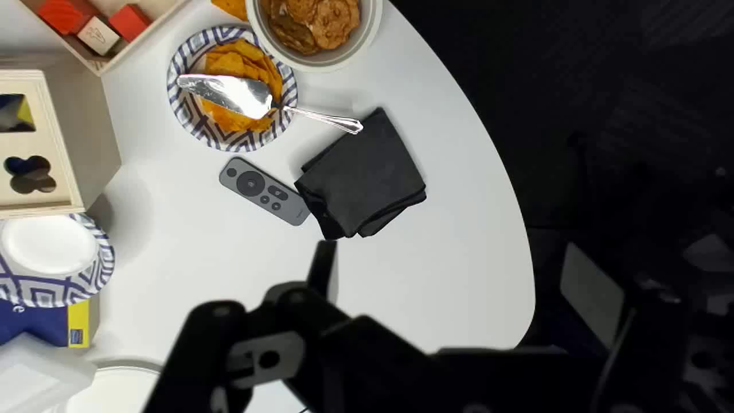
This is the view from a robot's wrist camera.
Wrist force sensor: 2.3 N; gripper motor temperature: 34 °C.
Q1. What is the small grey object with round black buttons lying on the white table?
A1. A remote control

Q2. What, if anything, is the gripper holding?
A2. Nothing visible

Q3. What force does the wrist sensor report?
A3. 2.3 N

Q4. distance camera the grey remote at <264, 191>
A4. Roughly 61.0 cm

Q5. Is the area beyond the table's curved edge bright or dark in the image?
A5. Dark

